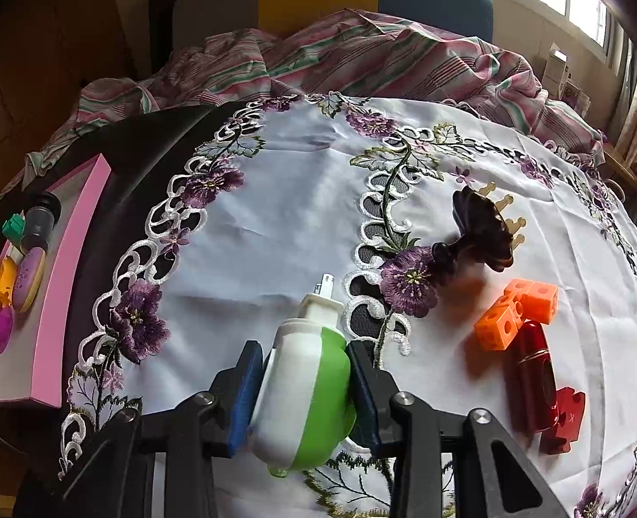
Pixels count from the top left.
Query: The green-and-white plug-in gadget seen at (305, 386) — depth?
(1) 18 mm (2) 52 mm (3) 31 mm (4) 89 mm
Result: 4
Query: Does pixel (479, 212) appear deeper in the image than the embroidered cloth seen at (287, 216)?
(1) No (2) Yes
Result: 1
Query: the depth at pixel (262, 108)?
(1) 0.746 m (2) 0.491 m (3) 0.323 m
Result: 3
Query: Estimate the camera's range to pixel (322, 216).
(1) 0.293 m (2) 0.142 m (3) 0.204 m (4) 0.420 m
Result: 3
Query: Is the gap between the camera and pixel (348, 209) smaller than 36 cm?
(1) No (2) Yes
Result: 2
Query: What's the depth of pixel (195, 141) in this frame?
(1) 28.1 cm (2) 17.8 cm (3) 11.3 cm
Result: 1
